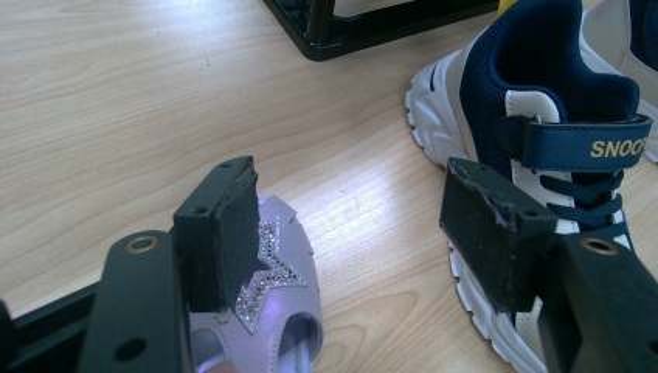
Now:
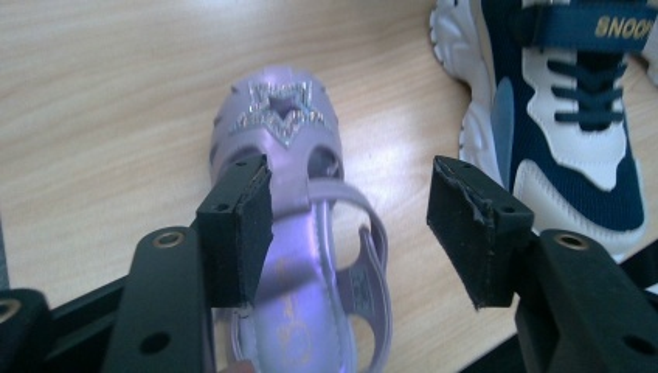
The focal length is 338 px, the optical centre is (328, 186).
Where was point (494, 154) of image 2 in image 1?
hidden
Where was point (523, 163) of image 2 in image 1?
hidden
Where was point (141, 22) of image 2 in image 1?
[87, 134]
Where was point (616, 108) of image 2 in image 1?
[617, 217]
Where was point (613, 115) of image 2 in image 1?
[615, 226]
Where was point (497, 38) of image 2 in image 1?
[481, 140]
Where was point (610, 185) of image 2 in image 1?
hidden
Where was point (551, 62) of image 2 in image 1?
[544, 177]
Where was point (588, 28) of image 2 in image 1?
[583, 151]
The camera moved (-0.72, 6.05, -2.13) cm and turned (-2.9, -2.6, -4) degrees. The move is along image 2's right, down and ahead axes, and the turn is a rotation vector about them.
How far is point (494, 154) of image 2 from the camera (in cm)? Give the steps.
In image 1: hidden, so can't triangulate
Depth: about 19.9 cm
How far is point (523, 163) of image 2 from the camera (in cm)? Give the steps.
In image 1: hidden, so can't triangulate
Depth: about 18.2 cm
